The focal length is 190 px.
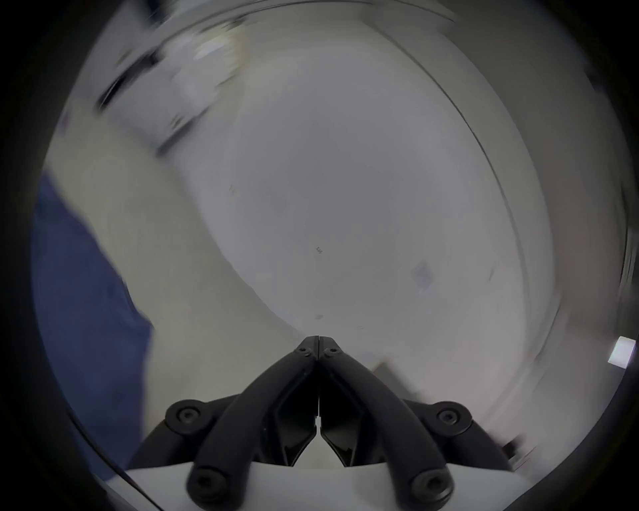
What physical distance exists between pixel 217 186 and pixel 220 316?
32.96 inches

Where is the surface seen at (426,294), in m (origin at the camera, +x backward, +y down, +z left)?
(-1.362, 0.314, -0.868)

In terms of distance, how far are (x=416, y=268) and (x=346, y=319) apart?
0.654 m

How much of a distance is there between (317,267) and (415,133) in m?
1.352

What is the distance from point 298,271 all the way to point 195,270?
2.119 ft

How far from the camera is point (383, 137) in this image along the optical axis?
3.858 ft

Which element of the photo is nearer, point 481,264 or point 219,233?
point 219,233

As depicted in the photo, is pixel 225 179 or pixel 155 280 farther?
pixel 225 179

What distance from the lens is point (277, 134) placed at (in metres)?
1.054

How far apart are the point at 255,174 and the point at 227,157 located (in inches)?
9.55

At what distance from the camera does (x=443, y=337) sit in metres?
1.452

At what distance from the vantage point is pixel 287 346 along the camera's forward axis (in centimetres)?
85.6

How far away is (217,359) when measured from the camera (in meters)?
0.462

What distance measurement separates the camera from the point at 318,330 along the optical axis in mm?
1221

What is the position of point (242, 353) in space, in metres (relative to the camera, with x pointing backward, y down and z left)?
(-0.543, 0.325, 0.258)

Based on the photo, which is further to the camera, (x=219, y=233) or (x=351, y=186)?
(x=351, y=186)

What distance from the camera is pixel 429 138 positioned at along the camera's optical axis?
1244 millimetres

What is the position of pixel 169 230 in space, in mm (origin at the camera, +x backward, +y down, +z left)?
(-564, -99, 571)

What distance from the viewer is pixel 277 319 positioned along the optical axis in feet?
3.465

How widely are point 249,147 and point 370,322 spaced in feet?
4.830

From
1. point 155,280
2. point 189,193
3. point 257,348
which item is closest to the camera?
point 155,280

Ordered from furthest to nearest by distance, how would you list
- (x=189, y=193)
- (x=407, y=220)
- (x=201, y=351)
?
1. (x=407, y=220)
2. (x=189, y=193)
3. (x=201, y=351)

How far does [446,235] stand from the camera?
1348 mm
